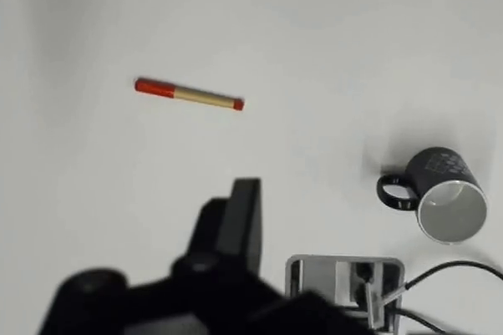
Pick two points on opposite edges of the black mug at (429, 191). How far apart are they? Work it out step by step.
True span ≈ 11.6 cm
Opposite edges: (409, 161), (461, 240)
Span in the image = √((461 - 409)² + (240 - 161)²) = 95 px
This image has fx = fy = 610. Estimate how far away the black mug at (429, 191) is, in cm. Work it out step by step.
Distance = focal length × true span / span in the image = 610 × 11.6 / 95 = 74.5 cm
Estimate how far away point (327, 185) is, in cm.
79.8
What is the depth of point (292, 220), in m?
0.814
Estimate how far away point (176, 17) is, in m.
0.724
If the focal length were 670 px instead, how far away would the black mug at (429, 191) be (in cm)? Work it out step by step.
Distance = focal length × true span / span in the image = 670 × 11.6 / 95 = 81.8 cm
